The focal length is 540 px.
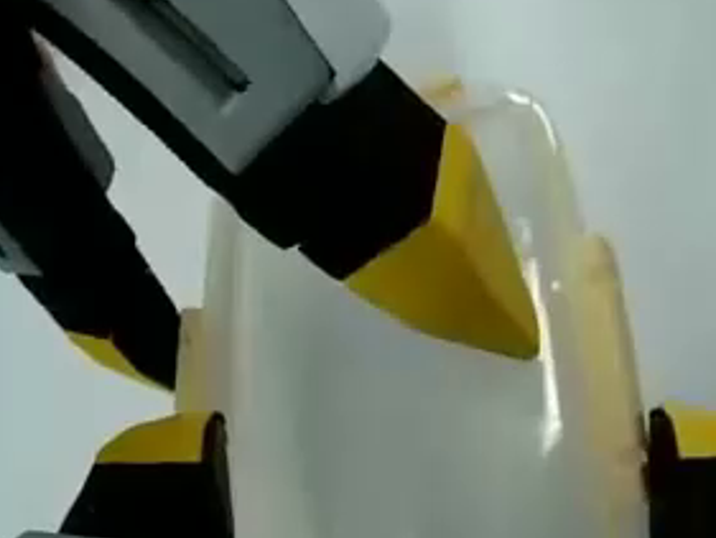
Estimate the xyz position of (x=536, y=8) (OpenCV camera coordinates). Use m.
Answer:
(0.087, -0.128, 0.235)

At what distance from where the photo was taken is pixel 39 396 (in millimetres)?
283

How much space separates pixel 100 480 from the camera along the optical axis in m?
0.080

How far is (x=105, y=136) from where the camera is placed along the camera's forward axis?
0.341 meters

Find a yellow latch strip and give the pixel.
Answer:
(605, 319)

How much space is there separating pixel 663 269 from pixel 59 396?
31.0 centimetres

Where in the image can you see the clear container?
(406, 475)

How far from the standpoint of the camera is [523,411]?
17.9 cm

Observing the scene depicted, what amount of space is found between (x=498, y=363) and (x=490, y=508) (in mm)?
53

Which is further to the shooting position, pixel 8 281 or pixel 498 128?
pixel 8 281

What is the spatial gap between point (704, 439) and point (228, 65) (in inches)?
3.77

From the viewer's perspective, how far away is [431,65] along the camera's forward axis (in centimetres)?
24.8

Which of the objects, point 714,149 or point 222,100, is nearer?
point 222,100

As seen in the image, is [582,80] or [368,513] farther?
[582,80]

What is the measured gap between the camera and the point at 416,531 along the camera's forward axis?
0.586ft

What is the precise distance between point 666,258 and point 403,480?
0.125 meters

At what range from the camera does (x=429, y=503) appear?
180mm

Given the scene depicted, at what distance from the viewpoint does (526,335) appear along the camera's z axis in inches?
3.69

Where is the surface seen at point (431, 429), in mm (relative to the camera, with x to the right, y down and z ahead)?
(25, 59, 190)
